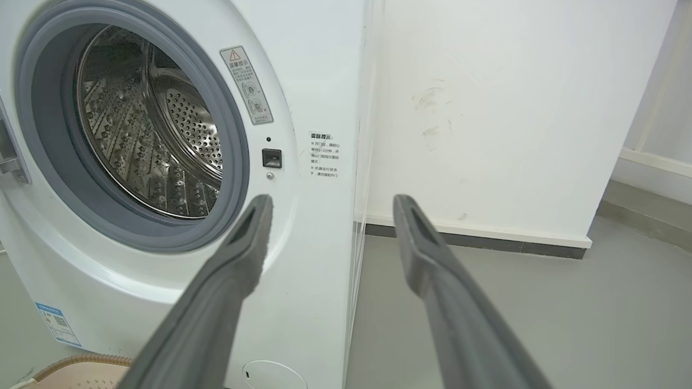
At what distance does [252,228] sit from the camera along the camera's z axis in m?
0.090

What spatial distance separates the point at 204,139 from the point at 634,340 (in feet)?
3.895

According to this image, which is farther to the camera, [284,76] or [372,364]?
[372,364]

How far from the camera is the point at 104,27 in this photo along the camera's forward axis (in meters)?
0.391

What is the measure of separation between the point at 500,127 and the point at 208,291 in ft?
3.137

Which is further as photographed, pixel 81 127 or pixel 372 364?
pixel 372 364

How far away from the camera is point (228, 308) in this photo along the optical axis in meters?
0.072

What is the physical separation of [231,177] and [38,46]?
28.5 centimetres

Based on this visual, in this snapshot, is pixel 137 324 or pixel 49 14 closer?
pixel 49 14

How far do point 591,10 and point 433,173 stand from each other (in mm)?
552

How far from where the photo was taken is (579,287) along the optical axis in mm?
892

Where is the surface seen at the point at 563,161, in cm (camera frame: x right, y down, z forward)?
(61.8, -9.3, 88.9)

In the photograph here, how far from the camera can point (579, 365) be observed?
672 mm

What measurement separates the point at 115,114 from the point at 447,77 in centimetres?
84.0

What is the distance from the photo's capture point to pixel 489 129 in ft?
2.897

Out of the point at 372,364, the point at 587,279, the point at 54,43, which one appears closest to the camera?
the point at 54,43

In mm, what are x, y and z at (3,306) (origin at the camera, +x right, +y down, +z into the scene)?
(-882, 291, 699)

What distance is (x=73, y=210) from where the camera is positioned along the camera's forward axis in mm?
439

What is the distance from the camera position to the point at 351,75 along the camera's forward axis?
0.281 metres

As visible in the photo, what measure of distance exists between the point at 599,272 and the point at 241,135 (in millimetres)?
1124

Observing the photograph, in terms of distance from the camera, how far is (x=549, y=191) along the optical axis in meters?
0.926

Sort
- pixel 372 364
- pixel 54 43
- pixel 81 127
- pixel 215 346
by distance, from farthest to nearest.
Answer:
pixel 372 364
pixel 81 127
pixel 54 43
pixel 215 346

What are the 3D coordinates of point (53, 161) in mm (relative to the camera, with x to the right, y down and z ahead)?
(-431, -48, 411)
